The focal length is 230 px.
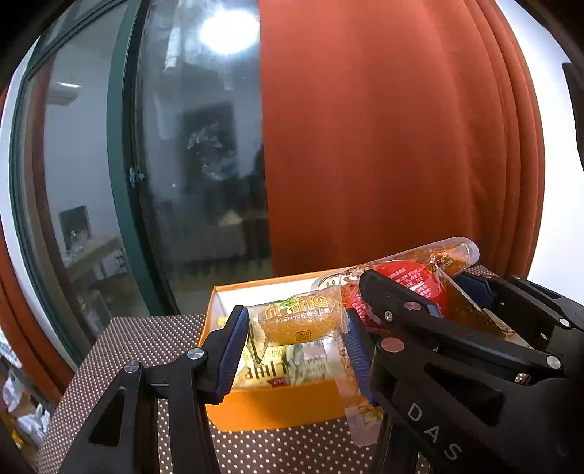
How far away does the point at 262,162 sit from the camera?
1.870ft

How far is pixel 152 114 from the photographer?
1.512 ft

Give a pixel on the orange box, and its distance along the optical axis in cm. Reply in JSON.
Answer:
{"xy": [277, 405], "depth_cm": 20.3}

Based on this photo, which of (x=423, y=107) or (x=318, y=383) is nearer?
(x=318, y=383)

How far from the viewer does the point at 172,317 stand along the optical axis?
49.3cm

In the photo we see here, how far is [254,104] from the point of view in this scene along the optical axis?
501mm

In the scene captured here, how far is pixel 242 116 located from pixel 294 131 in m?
0.25

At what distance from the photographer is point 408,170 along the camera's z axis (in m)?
0.42

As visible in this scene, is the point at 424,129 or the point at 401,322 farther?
the point at 424,129

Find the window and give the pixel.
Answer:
(197, 164)

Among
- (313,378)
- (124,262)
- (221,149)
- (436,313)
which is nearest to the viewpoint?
(436,313)

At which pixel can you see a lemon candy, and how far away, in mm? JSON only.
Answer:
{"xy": [298, 319], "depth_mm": 104}

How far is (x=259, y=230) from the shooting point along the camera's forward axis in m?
0.65

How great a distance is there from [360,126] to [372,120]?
31mm

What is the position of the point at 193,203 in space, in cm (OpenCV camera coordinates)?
(-29.0, -14.2, 59.0)

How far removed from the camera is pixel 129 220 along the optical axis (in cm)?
50.4

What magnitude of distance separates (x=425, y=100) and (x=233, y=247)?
25.66 inches

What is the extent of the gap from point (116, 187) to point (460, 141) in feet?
3.02

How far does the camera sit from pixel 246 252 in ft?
2.20

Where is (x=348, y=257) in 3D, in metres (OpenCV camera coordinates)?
(0.121, 0.012, 0.492)
